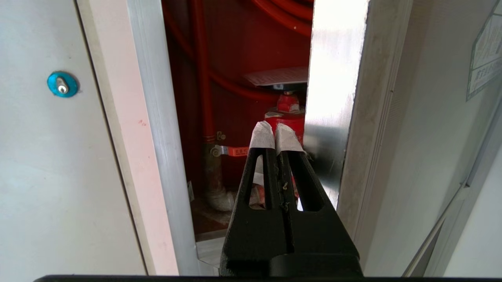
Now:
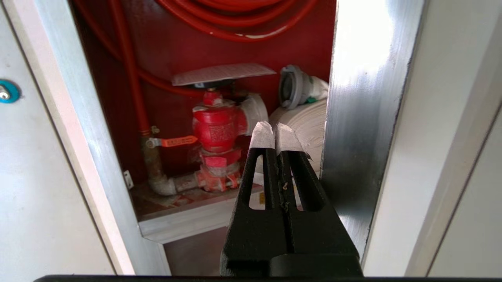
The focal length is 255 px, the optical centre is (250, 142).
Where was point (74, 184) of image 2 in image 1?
[121, 189]
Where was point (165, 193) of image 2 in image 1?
[223, 209]
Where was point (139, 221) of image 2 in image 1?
[196, 240]
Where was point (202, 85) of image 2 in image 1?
[282, 87]
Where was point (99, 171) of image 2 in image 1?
[162, 181]
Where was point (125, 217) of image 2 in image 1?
[183, 235]
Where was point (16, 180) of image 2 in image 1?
[64, 181]
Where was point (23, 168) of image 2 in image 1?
[72, 168]
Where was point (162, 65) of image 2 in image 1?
[231, 63]
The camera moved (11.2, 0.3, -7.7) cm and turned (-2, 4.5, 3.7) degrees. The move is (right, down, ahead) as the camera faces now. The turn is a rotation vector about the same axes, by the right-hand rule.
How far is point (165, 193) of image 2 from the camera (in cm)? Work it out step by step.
Same point in image 1: (223, 209)
Lens distortion: small
Corrected for the turn = (223, 209) rotated by (2, -4.5, -3.7) degrees = (207, 202)
Parallax in x = 207 - 165 = 42 px
Pixels from centre = 207 - 250 = -43 px
Depth = (focal length * move right - pixels from centre * move ahead) / parallax = (255 * 11.2 - (-43) * (-7.7)) / 42 = (2856 - 331.1) / 42 = 2524.9 / 42 = 60.1 cm
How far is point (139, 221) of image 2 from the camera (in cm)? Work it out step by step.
Same point in image 1: (196, 240)
Lens distortion: small
Corrected for the turn = (196, 240) rotated by (2, -4.5, -3.7) degrees = (182, 236)
Parallax in x = 182 - 139 = 43 px
Pixels from centre = 182 - 250 = -68 px
Depth = (focal length * move right - pixels from centre * move ahead) / parallax = (255 * 11.2 - (-68) * (-7.7)) / 43 = (2856 - 523.6) / 43 = 2332.4 / 43 = 54.2 cm
